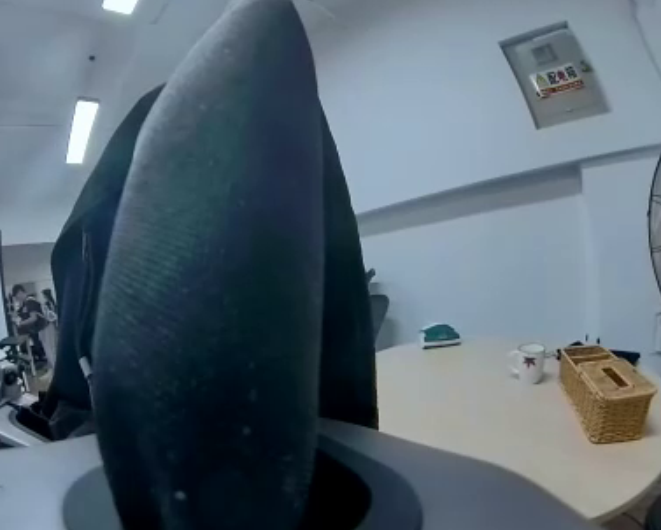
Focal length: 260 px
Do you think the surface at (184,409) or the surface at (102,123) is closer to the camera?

Should be the surface at (184,409).

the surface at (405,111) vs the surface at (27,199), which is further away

Probably the surface at (27,199).

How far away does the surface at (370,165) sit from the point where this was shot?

Somewhere near 1.80 m.

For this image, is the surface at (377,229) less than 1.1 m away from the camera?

no

